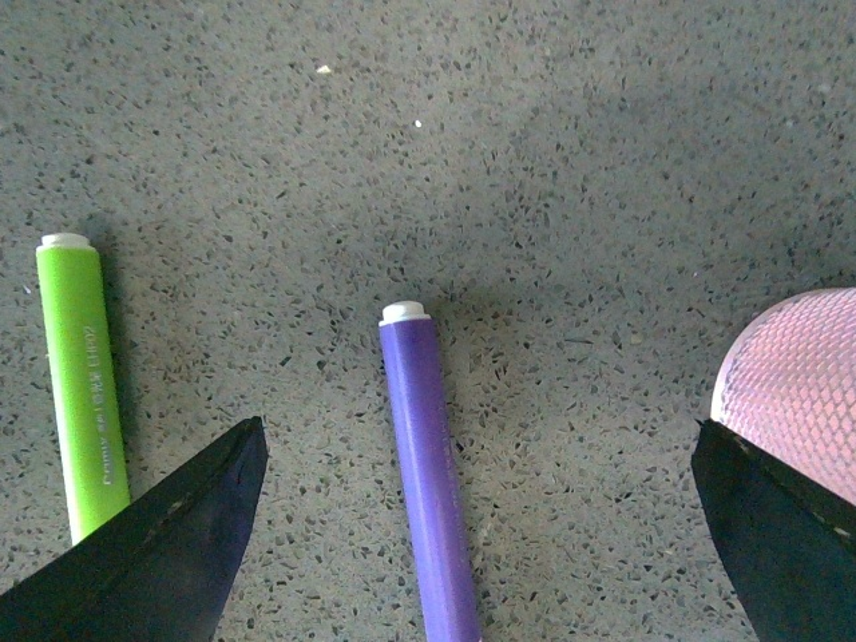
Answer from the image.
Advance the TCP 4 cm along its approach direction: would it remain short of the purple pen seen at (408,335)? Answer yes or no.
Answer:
yes
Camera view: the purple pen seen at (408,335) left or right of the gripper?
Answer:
left
